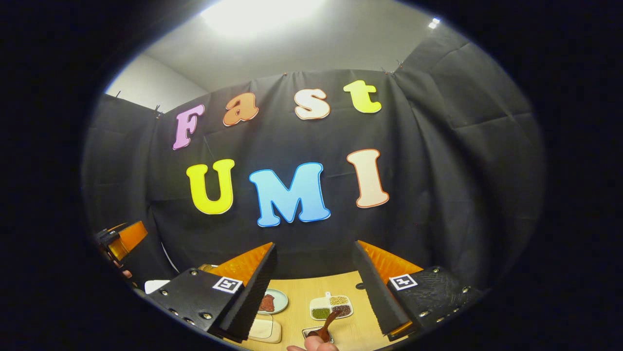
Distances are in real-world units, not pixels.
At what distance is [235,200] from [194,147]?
0.448 meters

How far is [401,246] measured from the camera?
644mm

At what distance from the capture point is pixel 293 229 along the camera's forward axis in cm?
67.3

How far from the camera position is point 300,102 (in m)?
0.758

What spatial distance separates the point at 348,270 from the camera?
644 millimetres

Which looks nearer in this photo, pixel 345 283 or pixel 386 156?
pixel 345 283

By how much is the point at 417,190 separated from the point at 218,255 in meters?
1.097

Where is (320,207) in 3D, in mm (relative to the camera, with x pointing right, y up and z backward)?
(37, -144, -678)

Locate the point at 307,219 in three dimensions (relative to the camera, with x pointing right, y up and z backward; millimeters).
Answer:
(-17, -206, -671)

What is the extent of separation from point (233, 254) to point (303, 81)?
1.196m

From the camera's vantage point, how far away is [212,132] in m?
0.716

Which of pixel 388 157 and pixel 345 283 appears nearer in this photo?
pixel 345 283

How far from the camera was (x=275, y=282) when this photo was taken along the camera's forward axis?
1.962ft

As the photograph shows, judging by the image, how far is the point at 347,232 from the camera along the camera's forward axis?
66.7 cm

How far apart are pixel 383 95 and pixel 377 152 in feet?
1.560

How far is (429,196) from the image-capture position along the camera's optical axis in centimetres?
60.2

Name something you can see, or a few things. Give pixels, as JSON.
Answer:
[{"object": "rice cooker", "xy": [155, 284]}, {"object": "small clear holder", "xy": [311, 334]}, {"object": "rice tray", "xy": [265, 329]}]
